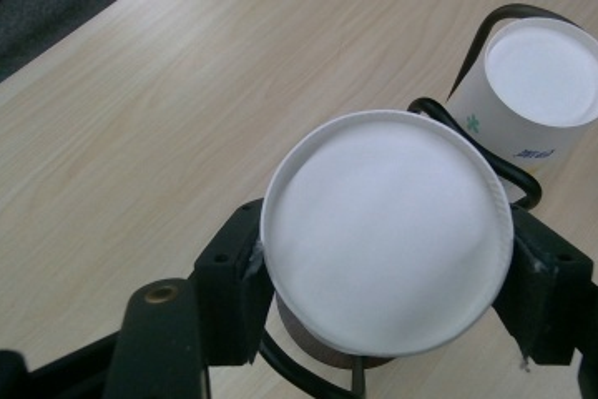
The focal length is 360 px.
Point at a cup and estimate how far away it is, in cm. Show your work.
Position in the image: (532, 95)
Edge pixels: (482, 50), (587, 129)
Size in the image = √((587 - 482)² + (129 - 50)²) = 131 px
True size ≈ 5.1 cm
Depth = focal length × true size / size in the image = 360 × 5.1 / 131 = 14.0 cm
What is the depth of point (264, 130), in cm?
29.2
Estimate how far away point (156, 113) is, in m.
0.296
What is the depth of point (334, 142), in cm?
8.6
